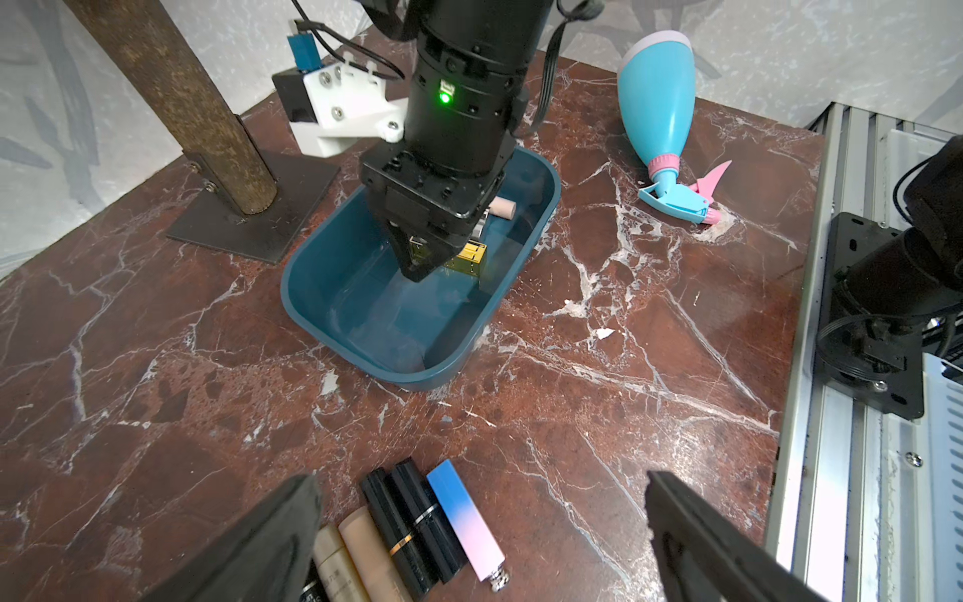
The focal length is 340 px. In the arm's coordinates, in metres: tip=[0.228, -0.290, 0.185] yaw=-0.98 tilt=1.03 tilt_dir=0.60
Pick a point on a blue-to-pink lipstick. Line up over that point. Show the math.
Blue-to-pink lipstick: pixel (464, 521)
Going straight down, the gripper lands at: (482, 511)
Offset right in the picture ~ -0.012 m
Offset up in the picture ~ -0.007 m
Picture right, in the arm's axes = (cos(yaw), sin(yaw)) = (cos(-0.98), sin(-0.98)) = (0.557, -0.830)
Picture up, in the arm's axes = (-sin(yaw), cos(yaw)) = (0.830, 0.557)
Move = offset right * picture right + offset up * picture up = -0.012 * (0.557, -0.830) + (-0.007) * (0.830, 0.557) = (-0.012, 0.006) m
Goal = tip + move = (0.228, -0.290) + (-0.012, 0.006) = (0.216, -0.284) m
Length of the move = sqrt((-0.012)**2 + 0.006**2) = 0.013 m
Already lined up (within 0.02 m)? 0.013 < 0.02, so yes
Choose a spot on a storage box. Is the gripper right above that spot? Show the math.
Storage box: pixel (364, 307)
Going straight down, the gripper lands at: (482, 511)
Offset right in the picture ~ -0.111 m
Offset up in the picture ~ 0.158 m
Picture right, in the arm's axes = (cos(yaw), sin(yaw)) = (cos(-0.98), sin(-0.98)) = (0.557, -0.830)
Picture up, in the arm's axes = (-sin(yaw), cos(yaw)) = (0.830, 0.557)
Move = offset right * picture right + offset up * picture up = -0.111 * (0.557, -0.830) + 0.158 * (0.830, 0.557) = (0.069, 0.180) m
Goal = tip + move = (0.228, -0.290) + (0.069, 0.180) = (0.297, -0.110) m
Length of the move = sqrt(0.069**2 + 0.180**2) = 0.193 m
Lined up (within 0.02 m)? 0.193 >= 0.02, so no
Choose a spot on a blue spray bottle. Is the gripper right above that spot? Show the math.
Blue spray bottle: pixel (661, 103)
Going straight down, the gripper lands at: (482, 511)
Offset right in the picture ~ 0.204 m
Offset up in the picture ~ 0.364 m
Picture right, in the arm's axes = (cos(yaw), sin(yaw)) = (cos(-0.98), sin(-0.98)) = (0.557, -0.830)
Picture up, in the arm's axes = (-sin(yaw), cos(yaw)) = (0.830, 0.557)
Move = offset right * picture right + offset up * picture up = 0.204 * (0.557, -0.830) + 0.364 * (0.830, 0.557) = (0.416, 0.033) m
Goal = tip + move = (0.228, -0.290) + (0.416, 0.033) = (0.644, -0.257) m
Length of the move = sqrt(0.416**2 + 0.033**2) = 0.417 m
Lined up (within 0.02 m)? 0.417 >= 0.02, so no
